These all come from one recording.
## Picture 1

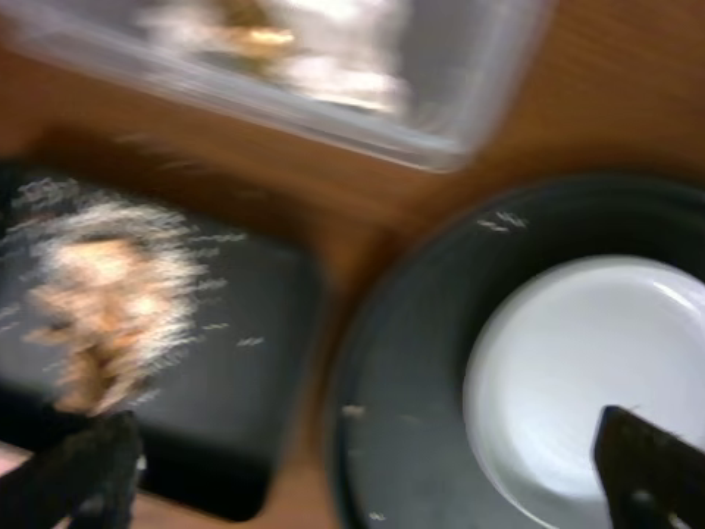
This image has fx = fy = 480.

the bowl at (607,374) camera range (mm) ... 314
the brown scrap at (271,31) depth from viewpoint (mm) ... 291
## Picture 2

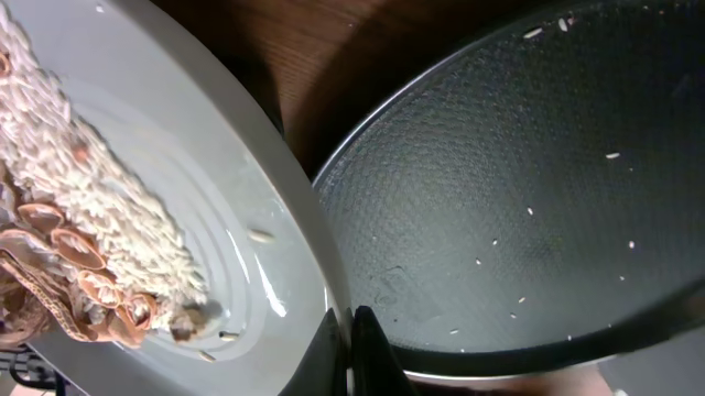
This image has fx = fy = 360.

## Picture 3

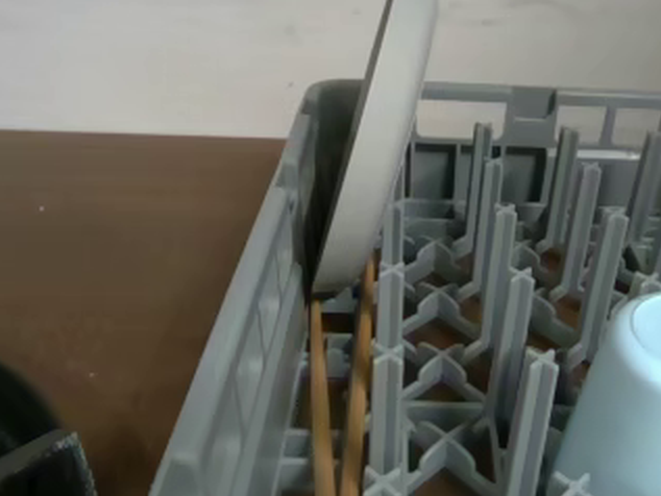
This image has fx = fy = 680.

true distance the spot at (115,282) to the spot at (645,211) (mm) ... 347
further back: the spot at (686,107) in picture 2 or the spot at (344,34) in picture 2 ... spot at (686,107) in picture 2
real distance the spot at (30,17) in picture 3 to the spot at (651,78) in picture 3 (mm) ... 540
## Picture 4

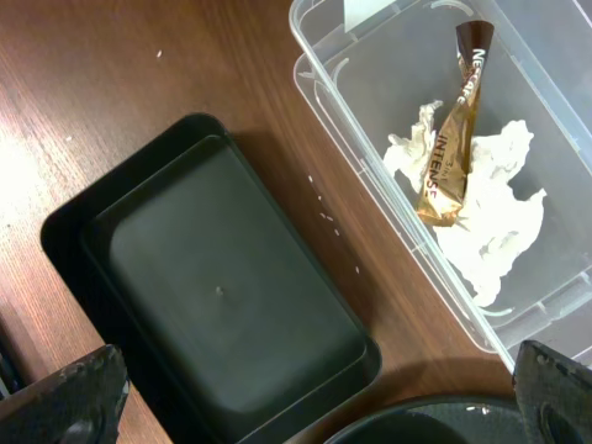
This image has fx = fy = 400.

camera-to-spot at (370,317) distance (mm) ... 363
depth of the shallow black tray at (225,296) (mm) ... 375
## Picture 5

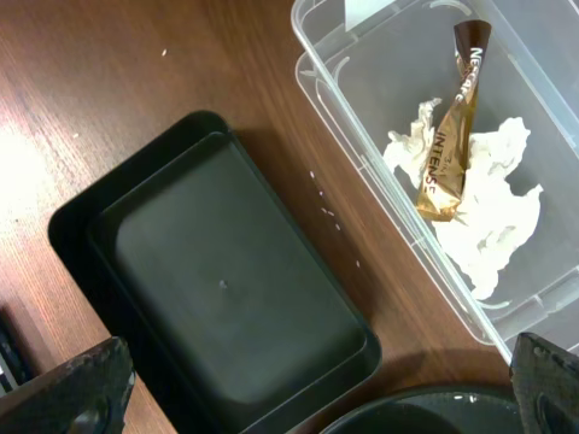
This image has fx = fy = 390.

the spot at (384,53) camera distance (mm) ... 362
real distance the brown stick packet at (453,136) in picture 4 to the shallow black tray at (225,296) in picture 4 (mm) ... 246
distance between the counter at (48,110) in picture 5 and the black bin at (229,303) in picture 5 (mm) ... 260
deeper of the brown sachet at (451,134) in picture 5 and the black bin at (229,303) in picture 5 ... black bin
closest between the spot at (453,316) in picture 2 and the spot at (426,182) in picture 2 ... spot at (426,182) in picture 2
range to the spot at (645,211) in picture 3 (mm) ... 433
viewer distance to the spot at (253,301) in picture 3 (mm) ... 253
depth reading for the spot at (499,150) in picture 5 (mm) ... 323
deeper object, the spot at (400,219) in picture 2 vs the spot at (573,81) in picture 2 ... spot at (400,219) in picture 2
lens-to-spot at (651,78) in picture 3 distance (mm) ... 567
